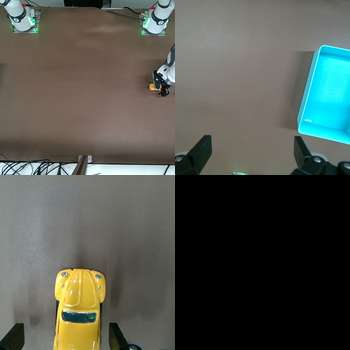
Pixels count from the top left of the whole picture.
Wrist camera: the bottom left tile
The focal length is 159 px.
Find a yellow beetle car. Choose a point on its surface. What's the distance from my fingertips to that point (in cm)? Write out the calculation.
Where the fingertips would meet: pixel (66, 327), depth ≈ 16.4 cm
Yellow beetle car: pixel (77, 319), depth ≈ 12.9 cm
Ahead = object depth - fingertip depth = 12.9 - 16.4 = -3.5 cm
Right of the fingertips ≈ 1.1 cm
Down from the fingertips ≈ -2.0 cm
Distance = √(ahead² + right² + down²) = √((-3.5)² + 1.1² + (-2.0)²) = 4.2 cm
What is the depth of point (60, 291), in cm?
13.7
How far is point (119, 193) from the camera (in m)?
0.146
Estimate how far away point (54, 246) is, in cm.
15.3
